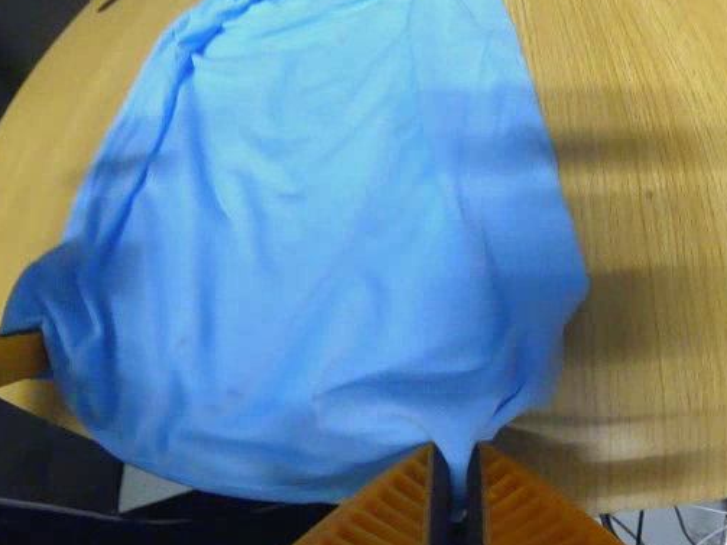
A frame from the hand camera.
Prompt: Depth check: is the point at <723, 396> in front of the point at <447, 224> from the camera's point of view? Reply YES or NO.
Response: YES.

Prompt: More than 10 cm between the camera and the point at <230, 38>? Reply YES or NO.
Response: YES.

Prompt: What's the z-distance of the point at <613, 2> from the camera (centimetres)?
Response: 19.2

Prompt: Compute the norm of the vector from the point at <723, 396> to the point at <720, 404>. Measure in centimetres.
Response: 0.3

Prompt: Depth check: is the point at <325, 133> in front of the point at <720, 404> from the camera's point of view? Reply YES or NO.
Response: NO.

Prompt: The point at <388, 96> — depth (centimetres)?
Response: 21.2

